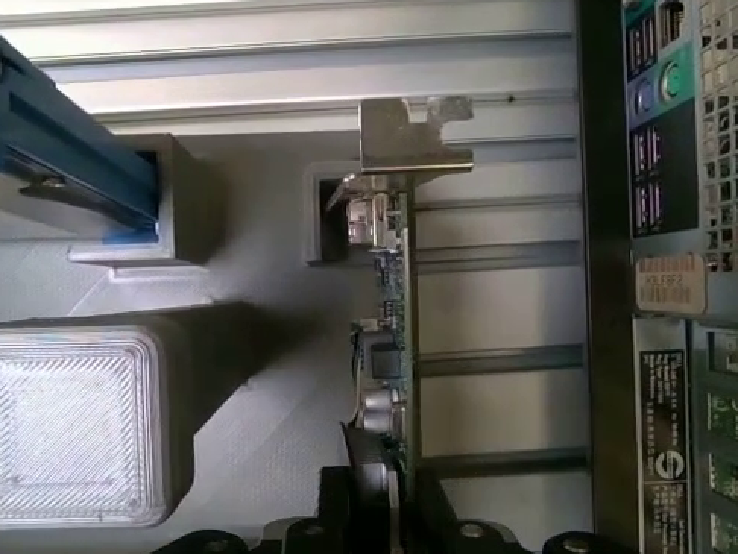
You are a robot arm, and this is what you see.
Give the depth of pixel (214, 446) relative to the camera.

Around 21.7 centimeters.

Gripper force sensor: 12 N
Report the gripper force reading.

The gripper force reading is 12 N.

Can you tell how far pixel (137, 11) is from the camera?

Around 22.6 centimeters.

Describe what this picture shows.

A gripper holds a circuit card with a metal bracket above a grey and ridged metallic surface, with the back of a computer on the right and a blue object in a grey holder on the left.

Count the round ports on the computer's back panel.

There are two round ports, one purple and one green.

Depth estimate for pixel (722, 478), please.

Around 21.1 centimeters.

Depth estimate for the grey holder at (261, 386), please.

Around 21.9 centimeters.

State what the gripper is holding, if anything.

The gripper is holding a green circuit board with a metal bracket at its far end.

